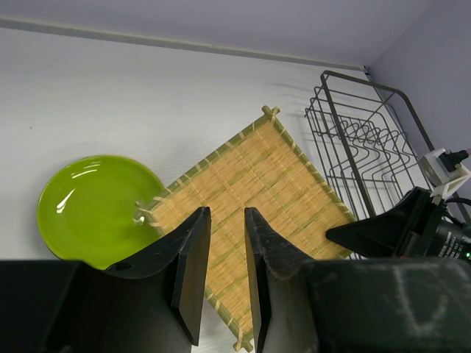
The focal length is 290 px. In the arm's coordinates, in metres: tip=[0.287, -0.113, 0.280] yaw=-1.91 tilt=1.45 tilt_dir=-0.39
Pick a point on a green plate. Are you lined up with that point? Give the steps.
Green plate: pixel (87, 224)
Going straight down, the gripper lands at: (153, 296)
Gap right in the image ~ -0.094 m
Gap up in the image ~ 0.078 m
Image right, in the arm's axes = (cos(yaw), sin(yaw)) = (cos(-1.91), sin(-1.91)) = (-0.333, -0.943)
Image up, in the arm's axes = (-sin(yaw), cos(yaw)) = (0.943, -0.333)
Move = gap right * image right + gap up * image up = -0.094 * (-0.333, -0.943) + 0.078 * (0.943, -0.333) = (0.105, 0.063) m
Goal = tip + move = (0.287, -0.113) + (0.105, 0.063) = (0.392, -0.050) m
Distance to move = sqrt(0.105**2 + 0.063**2) = 0.122 m
Lined up (within 0.02 m)? 0.122 >= 0.02, so no
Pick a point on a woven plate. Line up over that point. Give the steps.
Woven plate: pixel (259, 169)
Going straight down, the gripper lands at: (153, 296)
Gap right in the image ~ 0.093 m
Gap up in the image ~ 0.138 m
Image right, in the arm's axes = (cos(yaw), sin(yaw)) = (cos(-1.91), sin(-1.91)) = (-0.333, -0.943)
Image up, in the arm's axes = (-sin(yaw), cos(yaw)) = (0.943, -0.333)
Move = gap right * image right + gap up * image up = 0.093 * (-0.333, -0.943) + 0.138 * (0.943, -0.333) = (0.099, -0.134) m
Goal = tip + move = (0.287, -0.113) + (0.099, -0.134) = (0.386, -0.247) m
Distance to move = sqrt(0.099**2 + (-0.134)**2) = 0.167 m
Lined up before moving (within 0.02 m)? 0.167 >= 0.02, so no
